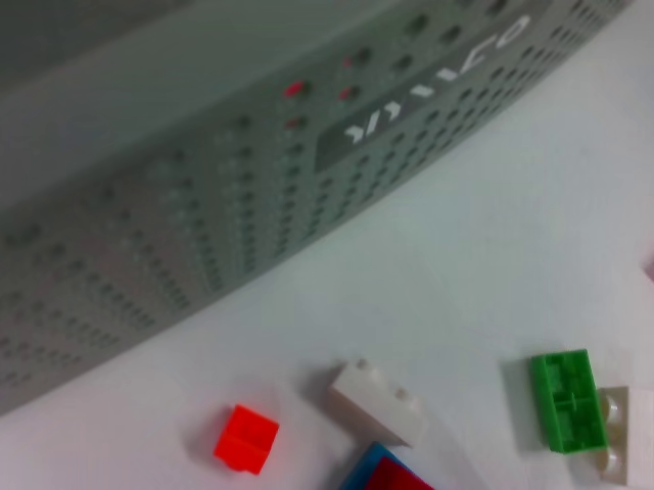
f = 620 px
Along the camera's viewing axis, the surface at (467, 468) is 8.2 in out.
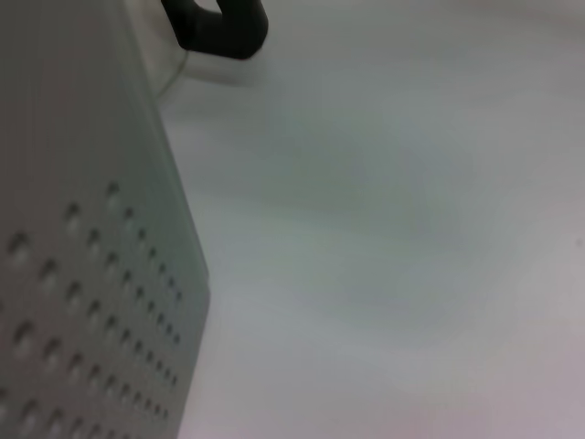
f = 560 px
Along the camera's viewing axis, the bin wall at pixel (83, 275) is 3.9 in out.
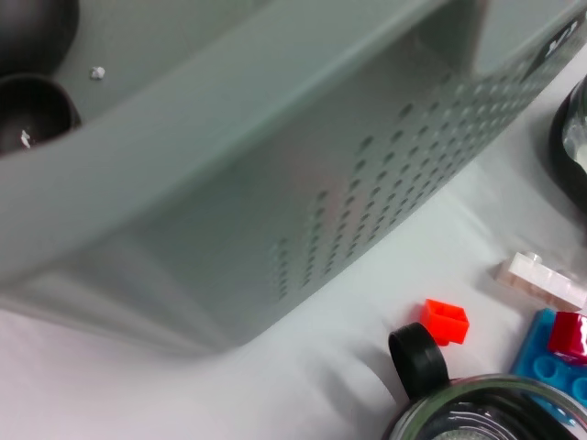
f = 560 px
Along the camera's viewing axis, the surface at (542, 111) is 10.4 in out.
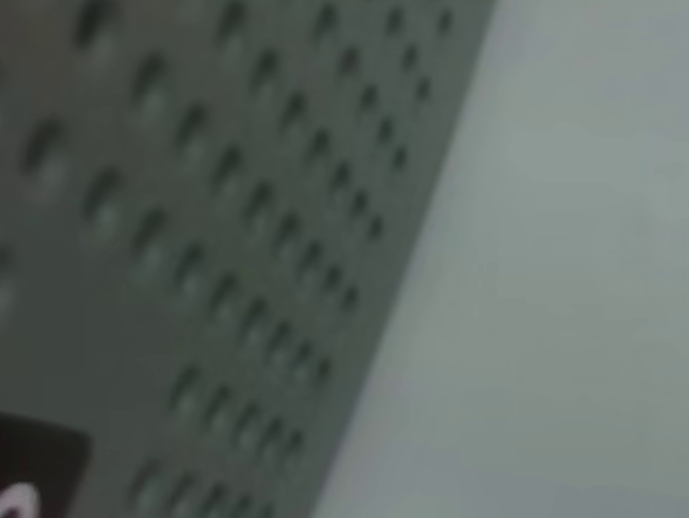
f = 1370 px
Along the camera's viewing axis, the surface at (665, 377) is 8.2 in out.
